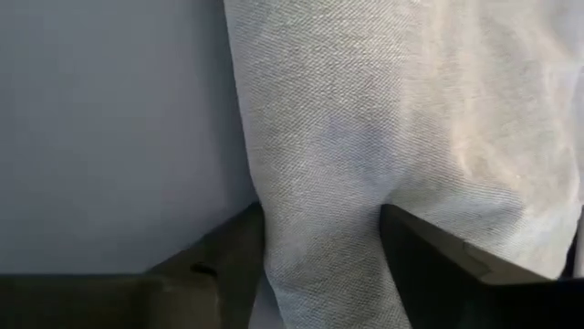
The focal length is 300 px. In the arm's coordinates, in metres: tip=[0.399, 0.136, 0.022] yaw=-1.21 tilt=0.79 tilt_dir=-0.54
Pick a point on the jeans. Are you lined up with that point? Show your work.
Jeans: pixel (383, 137)
Spot straight below the gripper: (321, 215)
Error right in the image ≈ 0.008 m
Error up in the image ≈ 0.027 m
Image right, in the arm's axes = (cos(yaw), sin(yaw)) = (cos(-1.21), sin(-1.21)) = (0.353, -0.936)
Image up, in the arm's axes = (-sin(yaw), cos(yaw)) = (0.936, 0.353)
Move = error right * image right + error up * image up = 0.008 * (0.353, -0.936) + 0.027 * (0.936, 0.353) = (0.028, 0.002) m
Target = tip + move = (0.399, 0.136) + (0.028, 0.002) = (0.427, 0.138) m
Length of the move = sqrt(0.028^2 + 0.002^2) = 0.028 m
Lined up (within 0.02 m)? 0.028 >= 0.02, so no
